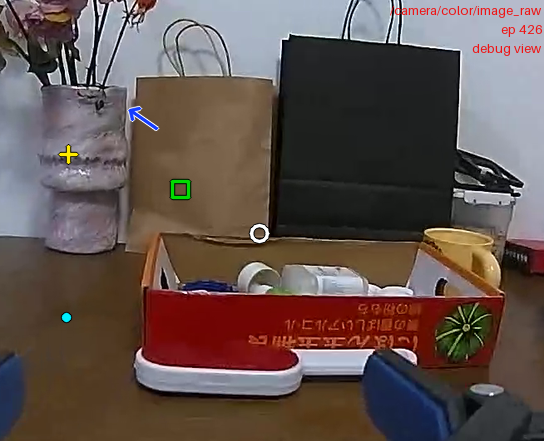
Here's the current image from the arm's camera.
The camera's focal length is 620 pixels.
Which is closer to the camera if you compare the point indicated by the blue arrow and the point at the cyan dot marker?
point at the cyan dot marker
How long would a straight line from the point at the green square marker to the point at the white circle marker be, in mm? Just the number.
132
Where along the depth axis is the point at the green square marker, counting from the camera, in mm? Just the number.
899
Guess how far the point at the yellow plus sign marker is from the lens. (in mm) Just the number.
822
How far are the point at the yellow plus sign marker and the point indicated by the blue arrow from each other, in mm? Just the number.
148
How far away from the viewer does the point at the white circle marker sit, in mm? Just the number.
891
